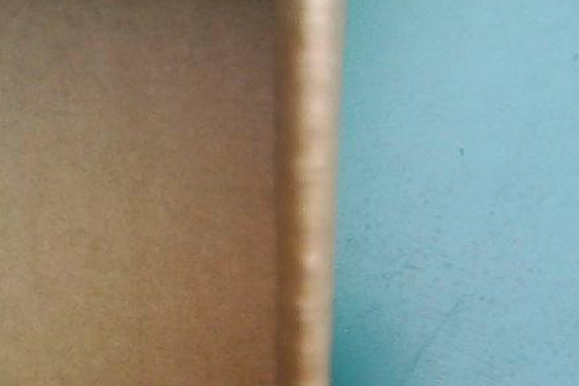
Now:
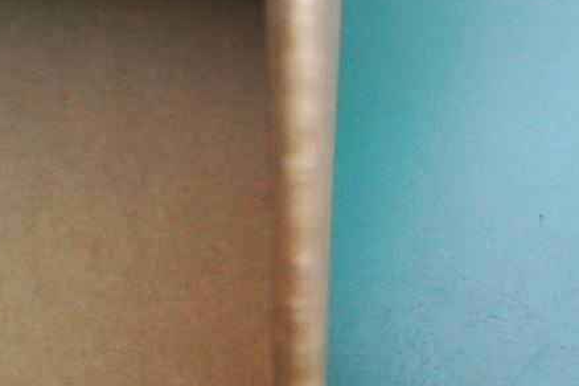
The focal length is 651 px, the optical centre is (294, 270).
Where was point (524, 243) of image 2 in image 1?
[442, 183]
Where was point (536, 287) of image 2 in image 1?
[454, 232]
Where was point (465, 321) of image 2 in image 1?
[380, 273]
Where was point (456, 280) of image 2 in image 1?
[370, 227]
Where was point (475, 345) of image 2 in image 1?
[389, 300]
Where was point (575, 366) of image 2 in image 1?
[494, 319]
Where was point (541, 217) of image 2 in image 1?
[461, 152]
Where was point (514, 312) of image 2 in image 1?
[432, 261]
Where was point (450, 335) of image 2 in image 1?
[363, 289]
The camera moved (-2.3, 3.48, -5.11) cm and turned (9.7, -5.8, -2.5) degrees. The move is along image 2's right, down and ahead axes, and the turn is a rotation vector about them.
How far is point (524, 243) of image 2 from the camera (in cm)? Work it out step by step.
Same point in image 1: (442, 183)
Lens distortion: small
Without the rotation = (442, 183) rotated by (-9.7, 5.8, 2.5) degrees = (513, 301)
Shift in y = 301 - 243 = 58 px
Pixels from centre = 301 - 270 = 31 px
Depth = (focal length * move down - pixels from centre * move ahead) / shift = (651 * 3.48 - 31 * (-5.11)) / 58 = (2265.48 - (-158.41)) / 58 = 2423.89 / 58 = 41.8 cm
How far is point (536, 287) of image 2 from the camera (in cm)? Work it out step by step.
Same point in image 1: (454, 232)
Lens distortion: small
Without the rotation = (454, 232) rotated by (-9.7, 5.8, 2.5) degrees = (526, 352)
Shift in y = 352 - 287 = 65 px
Pixels from centre = 352 - 270 = 82 px
Depth = (focal length * move down - pixels from centre * move ahead) / shift = (651 * 3.48 - 82 * (-5.11)) / 65 = (2265.48 - (-419.02)) / 65 = 2684.5 / 65 = 41.3 cm
